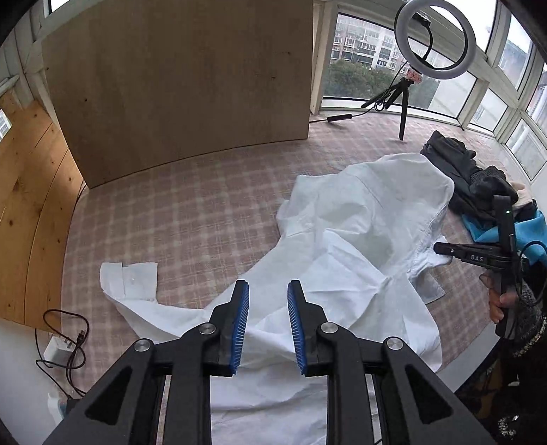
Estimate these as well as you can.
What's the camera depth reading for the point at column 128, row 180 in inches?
14.5
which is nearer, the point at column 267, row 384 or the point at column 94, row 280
point at column 267, row 384
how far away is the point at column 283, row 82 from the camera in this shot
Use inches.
12.9
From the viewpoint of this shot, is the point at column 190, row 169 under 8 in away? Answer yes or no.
no
